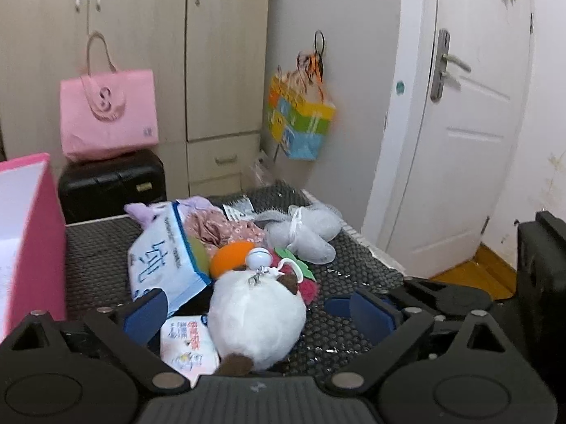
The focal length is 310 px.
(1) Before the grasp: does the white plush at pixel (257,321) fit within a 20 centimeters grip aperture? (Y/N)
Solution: Y
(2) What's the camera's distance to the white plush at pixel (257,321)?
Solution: about 7.6 inches
